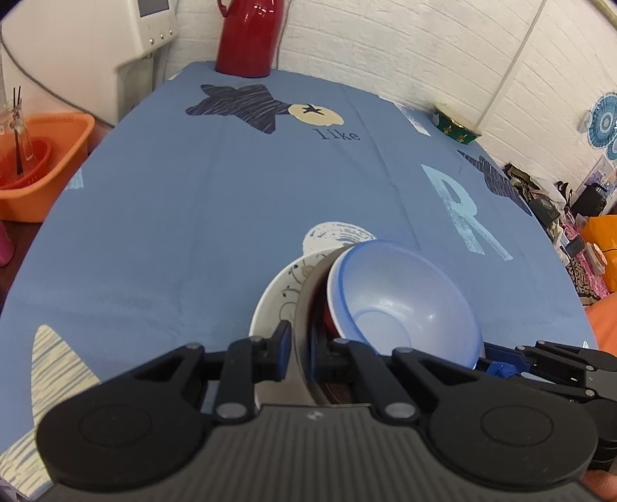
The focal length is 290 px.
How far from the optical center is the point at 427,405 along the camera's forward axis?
0.07 meters

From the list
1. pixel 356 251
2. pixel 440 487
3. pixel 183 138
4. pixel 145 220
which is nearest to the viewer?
pixel 440 487

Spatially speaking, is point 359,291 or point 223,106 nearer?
point 359,291

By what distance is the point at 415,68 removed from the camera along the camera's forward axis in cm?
65.3

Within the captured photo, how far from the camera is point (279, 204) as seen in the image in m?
0.30

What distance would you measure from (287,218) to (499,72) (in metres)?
0.88

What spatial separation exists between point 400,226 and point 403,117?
45.3cm

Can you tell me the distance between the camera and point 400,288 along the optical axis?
19.7cm

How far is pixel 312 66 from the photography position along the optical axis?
0.65 metres

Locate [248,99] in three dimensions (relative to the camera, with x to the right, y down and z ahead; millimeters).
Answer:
(-128, -287, 459)

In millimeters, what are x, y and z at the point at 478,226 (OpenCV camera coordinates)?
(257, -49, 412)

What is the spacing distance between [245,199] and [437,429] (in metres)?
0.28

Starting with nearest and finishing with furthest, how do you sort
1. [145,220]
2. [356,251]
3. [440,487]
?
[440,487] → [356,251] → [145,220]

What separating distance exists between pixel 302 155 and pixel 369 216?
0.13m

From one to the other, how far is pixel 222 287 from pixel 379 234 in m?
0.18

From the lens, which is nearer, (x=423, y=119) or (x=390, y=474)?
(x=390, y=474)

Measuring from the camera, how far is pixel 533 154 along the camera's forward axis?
87.3 cm

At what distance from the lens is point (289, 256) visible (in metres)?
0.26

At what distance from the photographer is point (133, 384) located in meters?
0.06

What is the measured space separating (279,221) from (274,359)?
8.05 inches

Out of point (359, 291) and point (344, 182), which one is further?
point (344, 182)

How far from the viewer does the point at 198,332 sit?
0.19m

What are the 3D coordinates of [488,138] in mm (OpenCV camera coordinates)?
(605, -421, 834)
